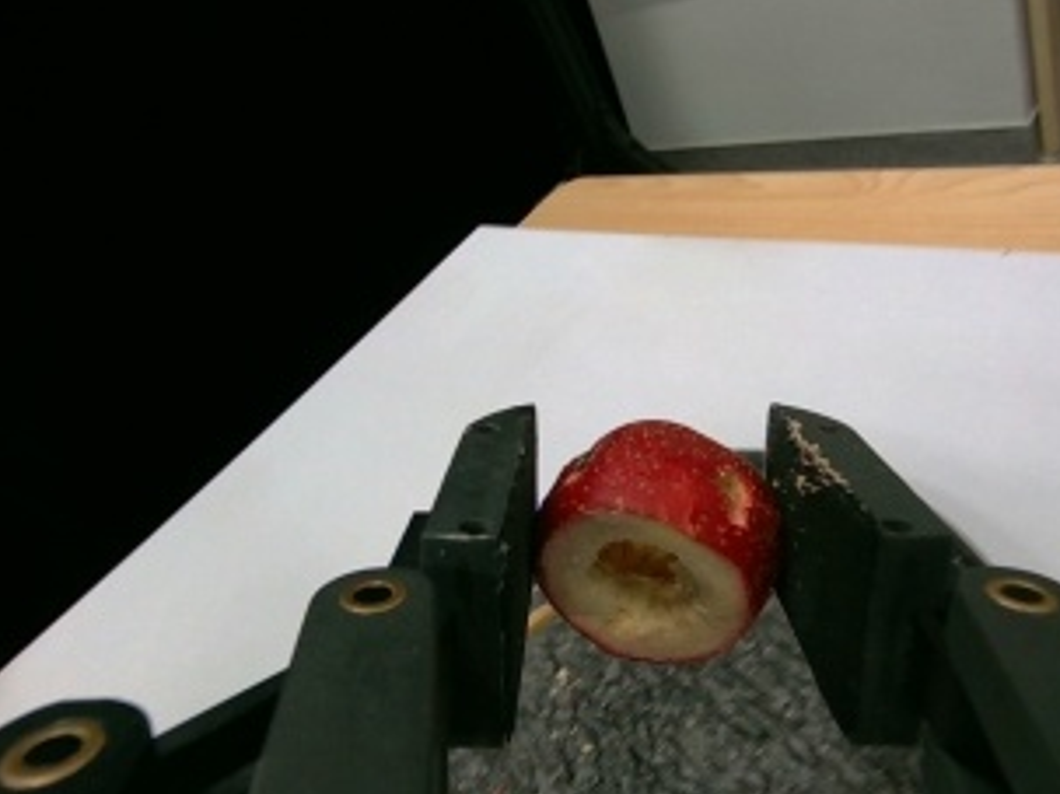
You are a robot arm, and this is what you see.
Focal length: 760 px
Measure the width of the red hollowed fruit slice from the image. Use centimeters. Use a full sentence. To fit around the red hollowed fruit slice, the fingers should spread 2.8 cm.
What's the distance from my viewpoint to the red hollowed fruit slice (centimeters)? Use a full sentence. From where the picture was taken, the red hollowed fruit slice is about 8.4 cm away.
